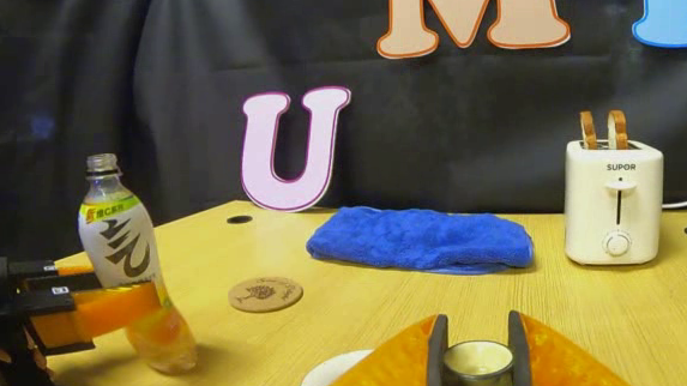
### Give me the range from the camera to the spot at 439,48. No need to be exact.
Around 71 centimeters.

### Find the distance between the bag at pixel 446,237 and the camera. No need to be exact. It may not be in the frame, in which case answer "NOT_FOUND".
NOT_FOUND

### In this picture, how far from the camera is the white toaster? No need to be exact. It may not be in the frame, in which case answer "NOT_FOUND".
Close to 38 centimeters.

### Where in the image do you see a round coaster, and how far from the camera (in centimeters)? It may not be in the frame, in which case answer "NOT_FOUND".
266,295, 46 centimeters

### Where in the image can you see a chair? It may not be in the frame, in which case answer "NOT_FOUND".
NOT_FOUND

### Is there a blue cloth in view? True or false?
true

